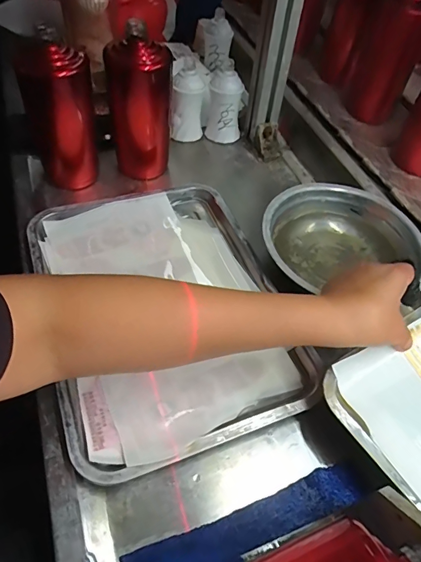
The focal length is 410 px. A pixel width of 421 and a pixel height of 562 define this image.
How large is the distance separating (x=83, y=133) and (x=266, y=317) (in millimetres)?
403

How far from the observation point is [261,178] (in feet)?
2.192

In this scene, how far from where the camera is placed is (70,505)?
1.095 feet

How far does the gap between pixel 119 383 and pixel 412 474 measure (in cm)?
27.4

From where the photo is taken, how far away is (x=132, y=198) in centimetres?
55.0

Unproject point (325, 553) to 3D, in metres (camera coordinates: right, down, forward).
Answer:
(0.067, 0.159, 0.237)

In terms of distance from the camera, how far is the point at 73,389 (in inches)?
15.10

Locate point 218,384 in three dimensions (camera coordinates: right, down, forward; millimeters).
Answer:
(8, 105, 412)

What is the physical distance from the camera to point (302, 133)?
2.438 feet

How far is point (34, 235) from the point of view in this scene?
49.4cm

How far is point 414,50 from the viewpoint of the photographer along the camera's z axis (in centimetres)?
66.1

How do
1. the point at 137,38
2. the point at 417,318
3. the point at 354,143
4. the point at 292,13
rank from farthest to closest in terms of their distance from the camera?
the point at 354,143
the point at 292,13
the point at 137,38
the point at 417,318

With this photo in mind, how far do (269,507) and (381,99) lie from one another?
0.683 m

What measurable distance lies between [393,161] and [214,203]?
0.313m

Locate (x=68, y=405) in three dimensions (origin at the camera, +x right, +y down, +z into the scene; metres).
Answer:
(-0.130, 0.113, 0.371)

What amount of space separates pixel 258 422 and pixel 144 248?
25.7 cm

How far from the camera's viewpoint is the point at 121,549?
322mm

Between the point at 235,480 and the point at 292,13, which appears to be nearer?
the point at 235,480

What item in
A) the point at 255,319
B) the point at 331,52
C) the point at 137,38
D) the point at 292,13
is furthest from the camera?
the point at 331,52

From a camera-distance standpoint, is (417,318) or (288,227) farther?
(288,227)

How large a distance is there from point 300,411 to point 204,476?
0.352ft

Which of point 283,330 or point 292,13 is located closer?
point 283,330

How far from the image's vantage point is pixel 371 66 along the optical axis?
730 millimetres
